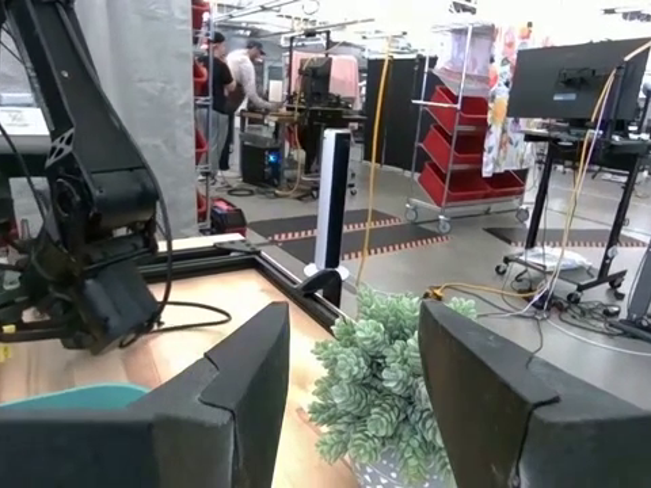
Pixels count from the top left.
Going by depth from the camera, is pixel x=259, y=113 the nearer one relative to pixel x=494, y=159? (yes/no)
No.
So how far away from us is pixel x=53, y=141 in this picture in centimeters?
Pixel x=53, y=141 is at a depth of 34 centimetres.
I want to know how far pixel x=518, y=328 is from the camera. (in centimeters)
From the look of it, pixel x=518, y=328 is 248 centimetres from the camera.
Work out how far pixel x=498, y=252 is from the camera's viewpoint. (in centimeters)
The image puts pixel x=498, y=252 at a depth of 367 centimetres.
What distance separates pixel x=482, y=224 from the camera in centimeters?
The distance from the camera to pixel x=482, y=224 comes out to 444 centimetres.
